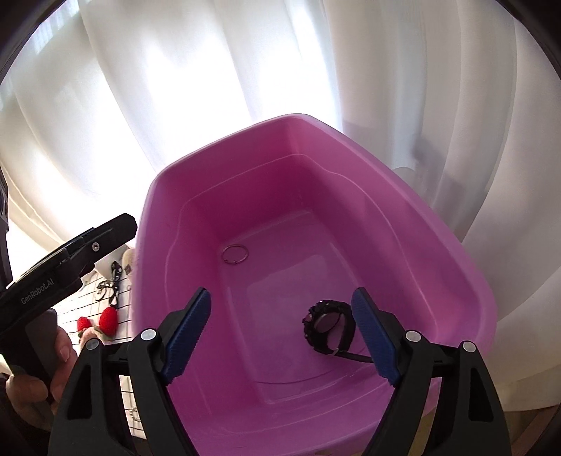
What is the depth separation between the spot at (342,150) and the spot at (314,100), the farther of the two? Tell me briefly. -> Looks like 67mm.
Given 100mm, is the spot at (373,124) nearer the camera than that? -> No.
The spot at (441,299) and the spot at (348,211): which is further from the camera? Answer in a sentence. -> The spot at (348,211) is more distant.
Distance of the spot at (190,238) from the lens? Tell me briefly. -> Looks like 316mm.
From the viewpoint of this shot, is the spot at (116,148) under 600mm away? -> Yes.
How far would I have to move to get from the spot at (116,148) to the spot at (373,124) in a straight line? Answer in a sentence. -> It comes to 411mm.
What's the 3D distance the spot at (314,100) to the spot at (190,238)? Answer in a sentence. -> It's about 291mm.
